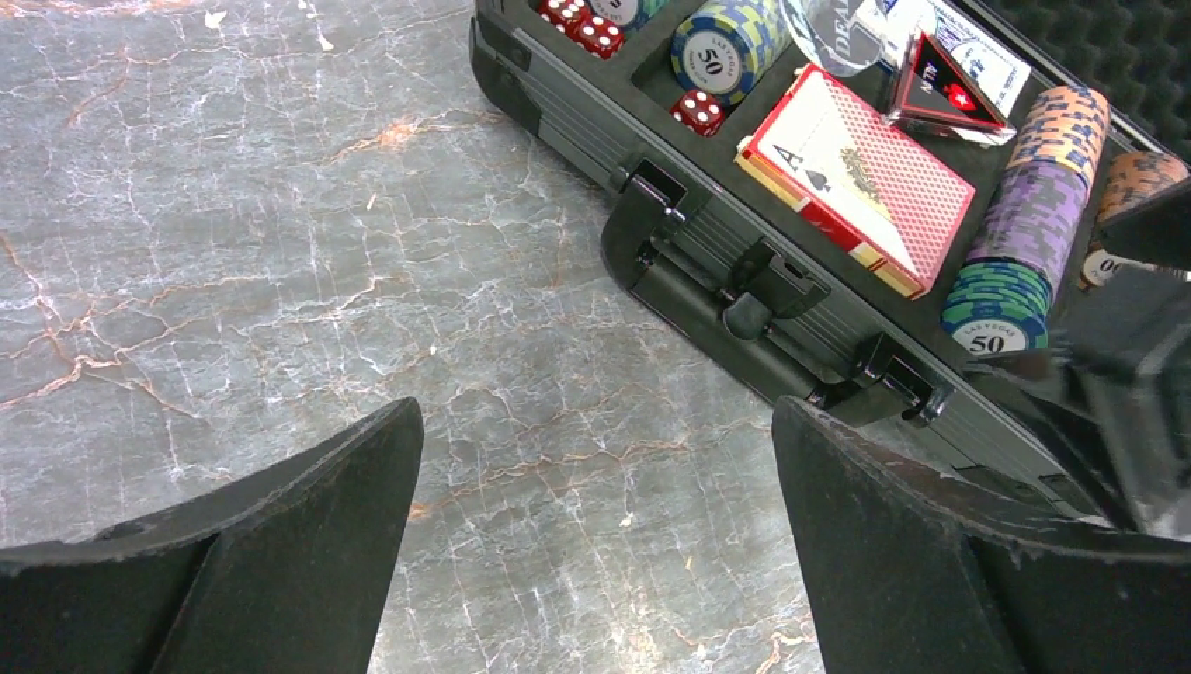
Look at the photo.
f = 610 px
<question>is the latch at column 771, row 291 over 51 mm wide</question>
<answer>no</answer>
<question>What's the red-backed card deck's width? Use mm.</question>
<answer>89 mm</answer>
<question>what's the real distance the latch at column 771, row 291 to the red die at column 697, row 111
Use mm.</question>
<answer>80 mm</answer>
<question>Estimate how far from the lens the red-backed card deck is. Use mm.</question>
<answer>240 mm</answer>
